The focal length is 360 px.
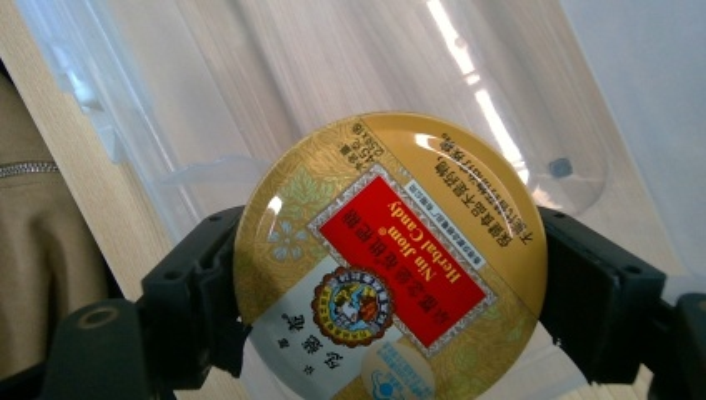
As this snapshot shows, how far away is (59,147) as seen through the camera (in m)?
0.20

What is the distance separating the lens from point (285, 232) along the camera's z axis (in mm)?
75

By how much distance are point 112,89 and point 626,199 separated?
0.787 feet

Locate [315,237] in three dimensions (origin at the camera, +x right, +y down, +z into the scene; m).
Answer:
(-0.008, 0.008, 0.075)

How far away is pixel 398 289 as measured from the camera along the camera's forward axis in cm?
7.6

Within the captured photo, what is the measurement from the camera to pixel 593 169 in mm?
195

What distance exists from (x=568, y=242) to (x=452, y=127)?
0.04m

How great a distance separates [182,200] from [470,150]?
172 millimetres

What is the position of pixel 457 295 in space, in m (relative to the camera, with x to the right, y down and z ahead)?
(0.022, 0.020, 0.076)

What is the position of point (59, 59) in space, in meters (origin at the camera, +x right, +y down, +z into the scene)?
(-0.080, -0.038, 0.098)

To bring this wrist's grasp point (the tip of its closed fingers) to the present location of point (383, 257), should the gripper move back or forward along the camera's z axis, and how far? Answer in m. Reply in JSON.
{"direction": "back", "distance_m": 0.037}

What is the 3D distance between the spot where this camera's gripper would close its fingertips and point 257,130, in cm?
11.3

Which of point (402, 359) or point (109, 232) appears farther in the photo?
point (109, 232)

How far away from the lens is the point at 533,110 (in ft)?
0.64

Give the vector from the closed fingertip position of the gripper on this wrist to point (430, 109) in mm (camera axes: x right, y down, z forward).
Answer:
(33, -55, 82)

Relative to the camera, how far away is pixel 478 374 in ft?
0.25

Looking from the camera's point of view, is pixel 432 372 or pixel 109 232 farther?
pixel 109 232

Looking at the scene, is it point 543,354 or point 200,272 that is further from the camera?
point 543,354

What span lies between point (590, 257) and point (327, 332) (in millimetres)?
55

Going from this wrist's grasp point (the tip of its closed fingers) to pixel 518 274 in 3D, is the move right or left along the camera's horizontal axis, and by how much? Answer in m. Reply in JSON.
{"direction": "right", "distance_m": 0.026}

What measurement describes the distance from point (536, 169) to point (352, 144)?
15.7 cm

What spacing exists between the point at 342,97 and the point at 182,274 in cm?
14.9

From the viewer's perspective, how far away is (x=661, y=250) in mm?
198

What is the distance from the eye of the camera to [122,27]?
7.71 inches

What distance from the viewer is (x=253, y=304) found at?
3.03 inches
